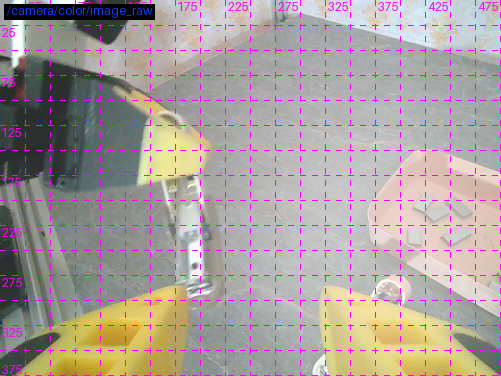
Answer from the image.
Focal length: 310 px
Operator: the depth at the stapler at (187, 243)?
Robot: 17.9 cm
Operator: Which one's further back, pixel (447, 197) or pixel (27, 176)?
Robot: pixel (447, 197)
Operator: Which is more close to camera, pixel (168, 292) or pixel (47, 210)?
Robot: pixel (168, 292)
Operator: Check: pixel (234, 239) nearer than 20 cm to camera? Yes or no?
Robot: no
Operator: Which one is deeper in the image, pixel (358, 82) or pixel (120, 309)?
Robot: pixel (358, 82)
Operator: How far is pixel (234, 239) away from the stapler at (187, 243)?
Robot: 19.1 cm
